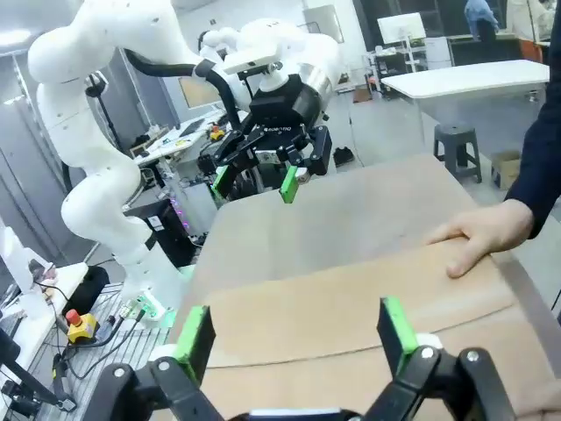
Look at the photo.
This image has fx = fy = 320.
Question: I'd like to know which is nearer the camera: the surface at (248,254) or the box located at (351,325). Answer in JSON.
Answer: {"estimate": "box located at (351,325)"}

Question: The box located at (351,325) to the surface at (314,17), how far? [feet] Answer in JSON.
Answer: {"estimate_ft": 18.1}

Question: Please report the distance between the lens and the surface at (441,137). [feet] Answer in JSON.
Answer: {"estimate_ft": 6.5}

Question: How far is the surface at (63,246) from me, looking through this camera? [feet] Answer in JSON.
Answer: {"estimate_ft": 10.0}

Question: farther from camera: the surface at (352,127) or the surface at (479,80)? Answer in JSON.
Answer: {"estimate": "surface at (352,127)"}

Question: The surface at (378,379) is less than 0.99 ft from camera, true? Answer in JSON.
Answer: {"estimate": true}

